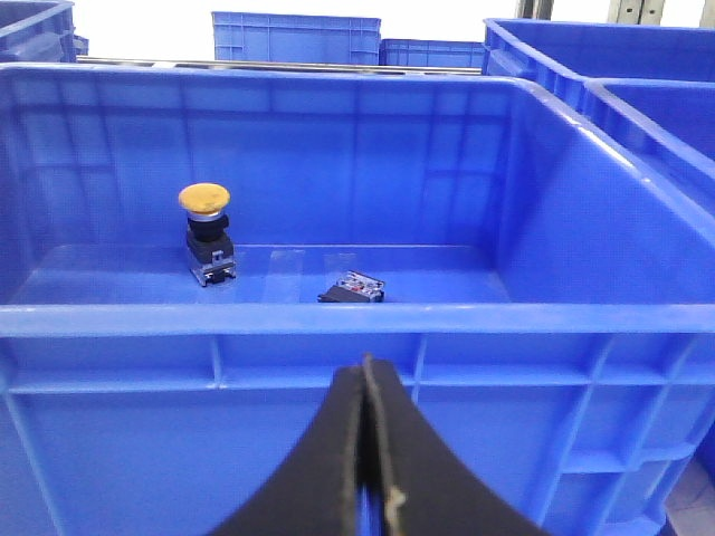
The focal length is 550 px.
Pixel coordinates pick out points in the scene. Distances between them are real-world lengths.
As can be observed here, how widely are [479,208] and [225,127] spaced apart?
22.6 cm

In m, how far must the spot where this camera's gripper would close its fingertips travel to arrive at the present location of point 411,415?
0.028

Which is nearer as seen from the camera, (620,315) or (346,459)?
(346,459)

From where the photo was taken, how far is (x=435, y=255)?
19.29 inches

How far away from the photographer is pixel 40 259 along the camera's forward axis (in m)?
0.448

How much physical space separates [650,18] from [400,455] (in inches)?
41.38

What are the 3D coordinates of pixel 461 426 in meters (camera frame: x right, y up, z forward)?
(0.036, -0.062, 0.200)

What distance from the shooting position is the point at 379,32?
3.329 feet

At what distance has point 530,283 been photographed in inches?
16.27

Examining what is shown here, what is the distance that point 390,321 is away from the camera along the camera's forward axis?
6.56 inches

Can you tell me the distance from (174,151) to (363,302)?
0.639ft

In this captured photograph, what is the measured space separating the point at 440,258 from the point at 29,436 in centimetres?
35.8

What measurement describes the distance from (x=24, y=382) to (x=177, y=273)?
10.99 inches

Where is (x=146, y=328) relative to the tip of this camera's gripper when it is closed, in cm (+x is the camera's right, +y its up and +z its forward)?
(-6.3, 1.1, 4.2)

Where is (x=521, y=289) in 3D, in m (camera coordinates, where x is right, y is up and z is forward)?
(0.125, -0.026, 0.430)

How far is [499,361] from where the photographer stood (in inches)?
7.23

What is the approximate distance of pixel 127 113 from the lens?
41.8cm

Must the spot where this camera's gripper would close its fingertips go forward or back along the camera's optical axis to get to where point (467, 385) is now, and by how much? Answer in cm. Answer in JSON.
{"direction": "forward", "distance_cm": 6.6}

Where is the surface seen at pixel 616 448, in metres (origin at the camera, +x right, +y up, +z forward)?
(0.097, -0.073, 0.211)

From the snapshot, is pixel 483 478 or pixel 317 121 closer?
pixel 483 478

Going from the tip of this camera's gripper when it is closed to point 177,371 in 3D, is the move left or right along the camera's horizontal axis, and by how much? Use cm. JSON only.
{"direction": "left", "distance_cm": 6.0}

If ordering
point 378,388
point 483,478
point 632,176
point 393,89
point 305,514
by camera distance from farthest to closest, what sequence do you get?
point 393,89
point 632,176
point 483,478
point 378,388
point 305,514

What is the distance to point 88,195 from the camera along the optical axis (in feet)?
1.473

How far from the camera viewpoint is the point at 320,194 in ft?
1.523

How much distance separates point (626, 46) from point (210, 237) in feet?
1.915

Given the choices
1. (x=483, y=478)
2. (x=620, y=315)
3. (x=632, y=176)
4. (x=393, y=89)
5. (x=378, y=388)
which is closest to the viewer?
(x=378, y=388)

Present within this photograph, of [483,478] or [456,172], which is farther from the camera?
[456,172]
